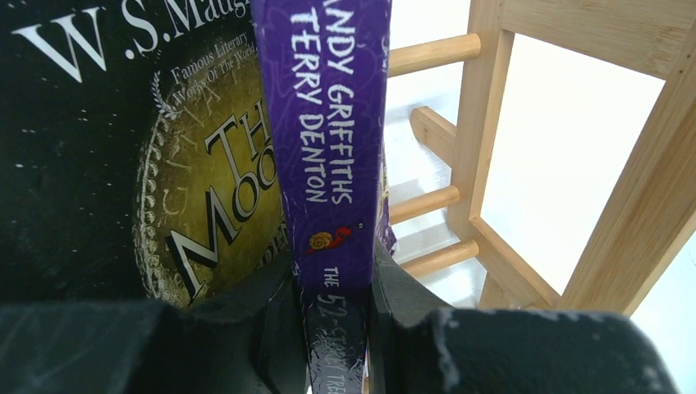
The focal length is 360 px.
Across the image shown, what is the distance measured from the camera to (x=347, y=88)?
6.4 cm

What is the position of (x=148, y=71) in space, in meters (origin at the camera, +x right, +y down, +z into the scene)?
(-0.048, -0.030, 0.082)

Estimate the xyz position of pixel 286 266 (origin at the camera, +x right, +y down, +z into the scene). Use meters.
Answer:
(-0.019, 0.019, 0.102)

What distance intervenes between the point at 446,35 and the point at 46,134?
369 mm

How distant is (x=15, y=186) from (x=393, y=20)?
1.168ft

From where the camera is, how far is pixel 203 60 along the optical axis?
0.098 meters

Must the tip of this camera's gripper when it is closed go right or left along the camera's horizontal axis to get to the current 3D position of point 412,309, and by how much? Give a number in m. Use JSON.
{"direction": "right", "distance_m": 0.017}

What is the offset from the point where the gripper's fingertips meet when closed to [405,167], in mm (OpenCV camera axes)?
(54, -48, 183)

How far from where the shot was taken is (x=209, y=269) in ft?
0.360

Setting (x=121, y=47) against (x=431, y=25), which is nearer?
(x=121, y=47)

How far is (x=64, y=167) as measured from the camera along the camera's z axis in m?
0.069

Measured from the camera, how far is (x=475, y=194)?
10.85 inches

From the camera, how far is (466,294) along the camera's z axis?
1.068ft

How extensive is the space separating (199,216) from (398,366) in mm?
75

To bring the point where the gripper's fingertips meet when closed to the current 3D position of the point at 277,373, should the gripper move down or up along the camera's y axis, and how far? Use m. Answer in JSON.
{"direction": "down", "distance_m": 0.022}

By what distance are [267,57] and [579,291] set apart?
208 millimetres

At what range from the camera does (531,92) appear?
0.372 metres

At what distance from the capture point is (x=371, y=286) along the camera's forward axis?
3.63 inches

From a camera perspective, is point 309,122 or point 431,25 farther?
point 431,25

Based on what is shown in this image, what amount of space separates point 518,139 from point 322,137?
0.343 metres

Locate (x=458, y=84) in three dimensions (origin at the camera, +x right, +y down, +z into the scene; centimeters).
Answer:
(10.5, -11.7, 35.5)

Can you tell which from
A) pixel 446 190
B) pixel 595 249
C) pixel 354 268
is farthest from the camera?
pixel 446 190

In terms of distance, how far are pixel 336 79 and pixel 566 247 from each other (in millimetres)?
368

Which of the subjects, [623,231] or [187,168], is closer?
[187,168]

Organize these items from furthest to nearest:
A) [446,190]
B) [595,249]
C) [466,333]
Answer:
[446,190]
[595,249]
[466,333]

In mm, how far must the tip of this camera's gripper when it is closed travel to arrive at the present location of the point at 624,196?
127

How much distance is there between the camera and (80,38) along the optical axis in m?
0.068
